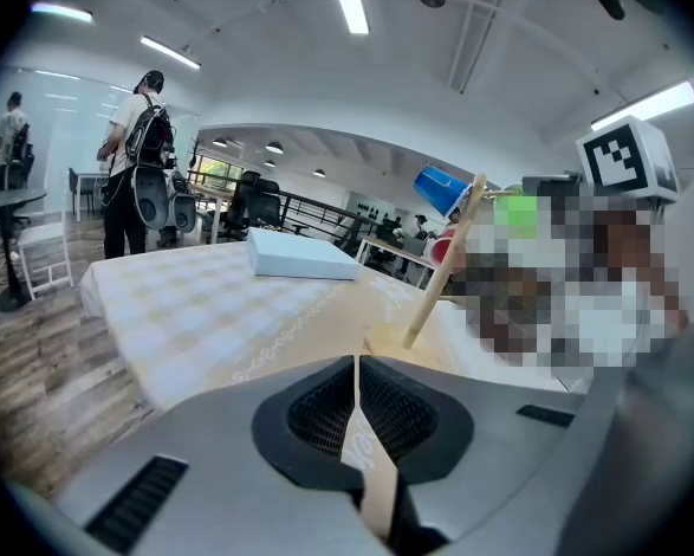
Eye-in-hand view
Could you tell me how far apart the tree at column 442, row 265 and the surface at column 343, row 131 really are? Give it in feet. Spell it out.
eleven feet
Could you tell me how far apart the surface at column 343, row 107 and the surface at column 226, row 349 really are? Give it in feet. Spell it out.
twelve feet
Could you tell me how far apart the surface at column 306, row 107 and the surface at column 271, row 314 really are? Give it in feet. Spell it out.
twelve feet
Could you tell me how far apart the surface at column 221, row 329 and the surface at column 371, row 207 really are? Give it in feet. Spell it out.
seventeen feet
Say the depth of the surface at column 271, row 314. Give it in feet. Spell it out.
one foot
Check if the surface at column 306, row 107 is closer to camera than the tree at column 442, row 265.
no
